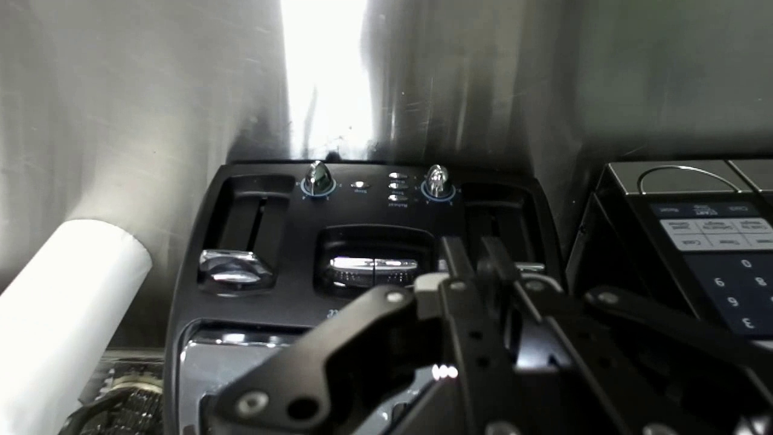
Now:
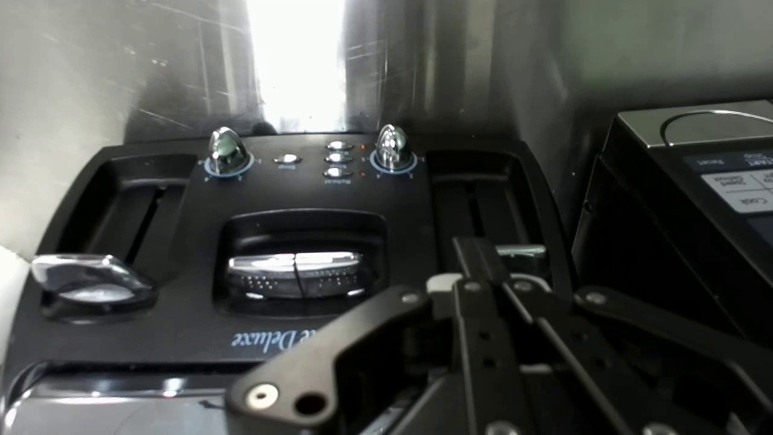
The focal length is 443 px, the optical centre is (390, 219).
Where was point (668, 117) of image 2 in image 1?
[645, 169]
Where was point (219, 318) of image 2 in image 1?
[318, 298]
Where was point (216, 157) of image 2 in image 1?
[312, 182]
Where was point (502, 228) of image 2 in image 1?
[515, 243]
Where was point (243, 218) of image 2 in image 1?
[332, 228]
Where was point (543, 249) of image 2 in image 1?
[543, 266]
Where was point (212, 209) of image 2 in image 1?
[309, 221]
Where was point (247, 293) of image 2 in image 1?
[335, 282]
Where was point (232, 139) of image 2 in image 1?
[322, 168]
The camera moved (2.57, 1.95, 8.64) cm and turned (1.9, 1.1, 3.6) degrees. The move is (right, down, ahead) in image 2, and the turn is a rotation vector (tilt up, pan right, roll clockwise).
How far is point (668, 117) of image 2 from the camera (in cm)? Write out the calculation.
In image 1: (645, 169)
Lens distortion: small
Without the rotation = (645, 169) rotated by (-1.9, -1.1, -3.6) degrees = (630, 169)
Shift in y = 169 - 117 = 52 px
Pixels from centre = 169 - 219 = -50 px
Depth = (focal length * move down - pixels from centre * move ahead) / shift = (443 * 1.95 - (-50) * 8.64) / 52 = (863.85 - (-432)) / 52 = 1295.85 / 52 = 24.9 cm
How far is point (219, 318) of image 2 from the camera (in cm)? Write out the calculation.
In image 1: (318, 298)
Lens distortion: small
Without the rotation = (318, 298) rotated by (-1.9, -1.1, -3.6) degrees = (314, 318)
Shift in x = 314 - 219 = 95 px
Pixels from centre = 314 - 390 = -76 px
Depth = (focal length * move right - pixels from centre * move ahead) / shift = (443 * 2.57 - (-76) * 8.64) / 95 = (1138.51 - (-656.64)) / 95 = 1795.15 / 95 = 18.9 cm
